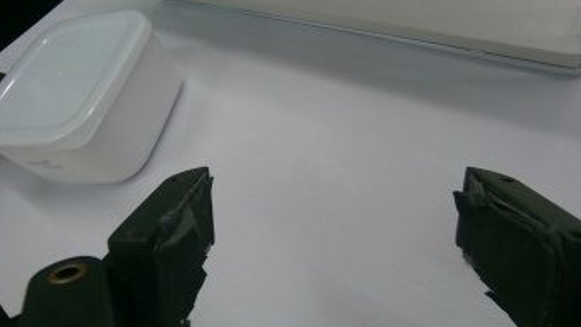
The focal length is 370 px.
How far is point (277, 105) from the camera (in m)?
0.270
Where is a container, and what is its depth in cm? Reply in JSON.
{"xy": [74, 86], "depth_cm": 24.1}
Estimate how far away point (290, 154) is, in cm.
24.3
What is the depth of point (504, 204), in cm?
8.1
